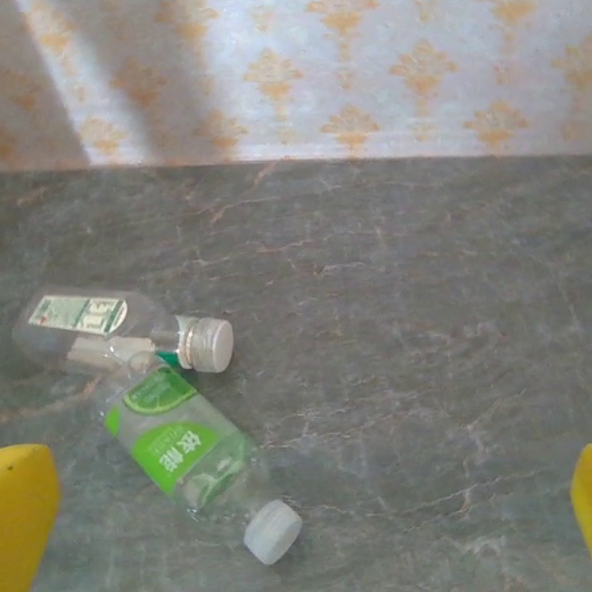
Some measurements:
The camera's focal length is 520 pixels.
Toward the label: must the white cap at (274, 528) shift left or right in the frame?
left
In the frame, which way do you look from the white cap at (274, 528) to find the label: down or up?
up
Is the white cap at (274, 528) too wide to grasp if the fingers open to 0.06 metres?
No.
